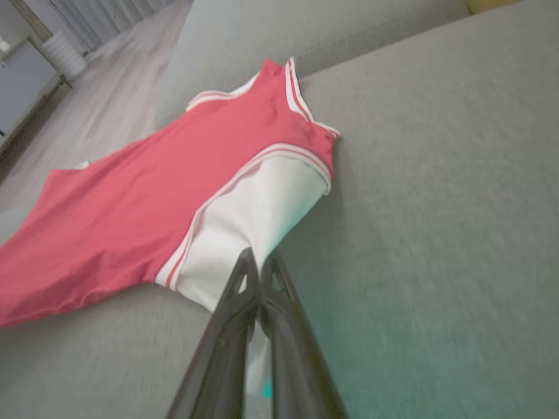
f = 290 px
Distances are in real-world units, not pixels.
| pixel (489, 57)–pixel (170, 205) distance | 28.7 centimeters |
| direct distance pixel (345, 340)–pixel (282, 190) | 8.4 centimeters |
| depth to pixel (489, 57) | 24.4 centimeters |
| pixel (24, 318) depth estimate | 20.1 centimeters |
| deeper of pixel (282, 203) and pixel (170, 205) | Pixel (170, 205) |
